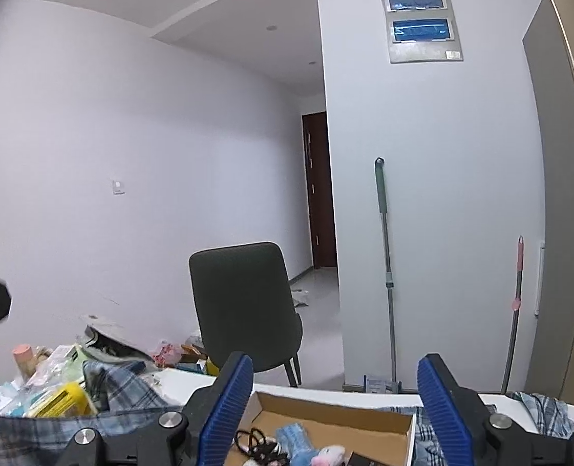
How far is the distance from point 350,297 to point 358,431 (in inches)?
44.62

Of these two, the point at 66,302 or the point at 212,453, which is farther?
the point at 66,302

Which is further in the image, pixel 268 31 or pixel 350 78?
pixel 268 31

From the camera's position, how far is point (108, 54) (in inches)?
62.56

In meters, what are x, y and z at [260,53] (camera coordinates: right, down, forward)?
(-0.313, -1.757, 2.710)

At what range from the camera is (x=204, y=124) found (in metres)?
2.540

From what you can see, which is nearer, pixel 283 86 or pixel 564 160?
pixel 564 160

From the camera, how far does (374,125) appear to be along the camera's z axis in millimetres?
1320

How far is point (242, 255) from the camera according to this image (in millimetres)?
1110

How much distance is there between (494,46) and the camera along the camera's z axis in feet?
3.268

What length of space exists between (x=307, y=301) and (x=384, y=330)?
6.042 feet

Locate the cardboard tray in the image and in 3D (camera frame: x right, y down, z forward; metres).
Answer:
(334, 408), at (0.060, 0.239, 0.379)

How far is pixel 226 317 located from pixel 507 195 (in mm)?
1262

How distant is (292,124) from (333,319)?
104.44 inches

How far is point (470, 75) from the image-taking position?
1081 millimetres

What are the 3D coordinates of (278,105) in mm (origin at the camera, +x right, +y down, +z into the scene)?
(-147, -1609, 3730)

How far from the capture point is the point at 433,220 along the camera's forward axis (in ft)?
4.110

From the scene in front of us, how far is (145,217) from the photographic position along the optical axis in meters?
1.998
